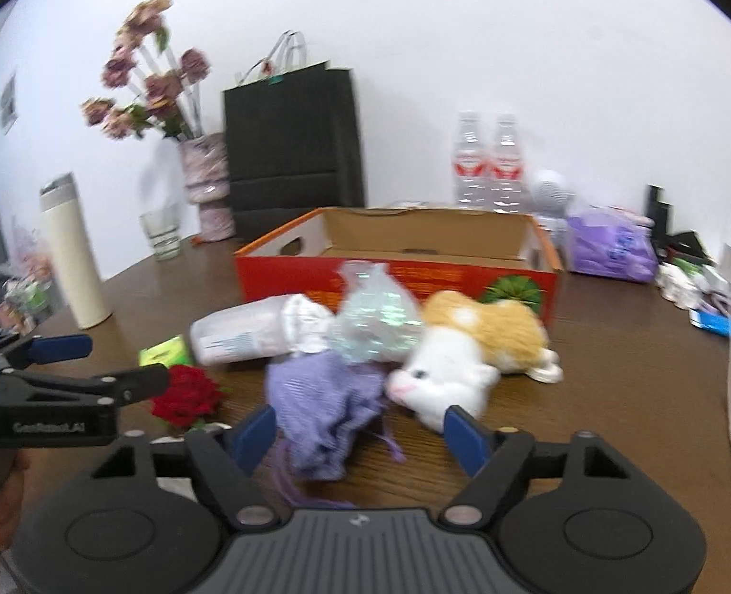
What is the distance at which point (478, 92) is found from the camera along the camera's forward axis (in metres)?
0.538

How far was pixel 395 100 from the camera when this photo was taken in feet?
1.952

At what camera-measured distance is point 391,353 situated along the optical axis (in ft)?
0.735

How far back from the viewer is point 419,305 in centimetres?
32.5

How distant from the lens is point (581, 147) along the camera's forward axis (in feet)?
1.683

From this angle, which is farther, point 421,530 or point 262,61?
point 262,61

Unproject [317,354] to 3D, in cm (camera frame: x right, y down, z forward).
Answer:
(-3.3, 4.0, 24.2)

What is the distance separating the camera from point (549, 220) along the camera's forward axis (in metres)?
0.545

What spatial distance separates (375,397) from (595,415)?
0.166 metres

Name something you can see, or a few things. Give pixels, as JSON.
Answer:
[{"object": "red cardboard box", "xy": [398, 269]}]

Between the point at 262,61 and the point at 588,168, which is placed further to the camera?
the point at 262,61

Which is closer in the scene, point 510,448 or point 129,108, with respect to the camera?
point 510,448

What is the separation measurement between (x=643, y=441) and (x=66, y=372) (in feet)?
1.891

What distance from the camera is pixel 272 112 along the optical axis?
569 mm

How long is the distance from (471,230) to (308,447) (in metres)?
0.410

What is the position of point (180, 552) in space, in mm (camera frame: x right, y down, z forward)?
(-29, 39, 39)

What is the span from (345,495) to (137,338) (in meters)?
0.333

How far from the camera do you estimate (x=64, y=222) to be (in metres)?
0.343
